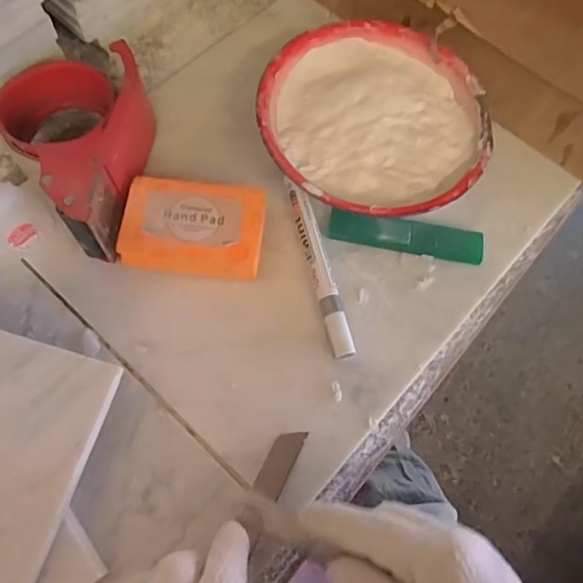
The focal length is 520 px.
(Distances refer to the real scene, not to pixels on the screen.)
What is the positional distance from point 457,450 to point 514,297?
423 millimetres

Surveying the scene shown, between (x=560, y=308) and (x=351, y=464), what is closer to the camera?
(x=351, y=464)

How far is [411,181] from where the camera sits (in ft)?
1.211

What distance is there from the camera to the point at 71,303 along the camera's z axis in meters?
0.356

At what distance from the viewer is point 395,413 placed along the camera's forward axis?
0.358m

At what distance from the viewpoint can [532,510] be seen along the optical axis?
1.057 m

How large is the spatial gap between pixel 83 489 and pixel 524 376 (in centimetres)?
109.7

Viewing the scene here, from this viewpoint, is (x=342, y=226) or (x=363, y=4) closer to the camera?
(x=342, y=226)

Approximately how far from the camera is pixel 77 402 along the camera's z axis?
30.2 cm

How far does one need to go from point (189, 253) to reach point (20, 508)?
17.6cm

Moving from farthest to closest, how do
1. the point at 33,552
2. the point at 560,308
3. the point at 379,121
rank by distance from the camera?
1. the point at 560,308
2. the point at 379,121
3. the point at 33,552

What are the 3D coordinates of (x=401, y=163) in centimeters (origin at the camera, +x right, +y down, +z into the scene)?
(8.0, -9.3, 37.4)

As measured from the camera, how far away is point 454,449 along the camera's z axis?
3.614 ft

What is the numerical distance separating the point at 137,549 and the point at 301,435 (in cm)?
11.8

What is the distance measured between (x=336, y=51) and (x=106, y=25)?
7.70 inches

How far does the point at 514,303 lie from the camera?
4.198 ft

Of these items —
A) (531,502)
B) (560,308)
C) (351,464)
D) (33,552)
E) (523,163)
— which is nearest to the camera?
(33,552)

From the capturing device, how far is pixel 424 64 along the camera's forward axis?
40.5cm

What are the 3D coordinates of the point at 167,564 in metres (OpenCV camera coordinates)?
(-0.061, 0.134, 0.252)

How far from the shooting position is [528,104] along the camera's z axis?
0.407 meters

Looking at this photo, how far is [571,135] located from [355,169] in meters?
0.179

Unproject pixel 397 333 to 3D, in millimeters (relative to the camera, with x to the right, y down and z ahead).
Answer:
(75, 30, 366)

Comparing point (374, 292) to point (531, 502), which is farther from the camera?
point (531, 502)
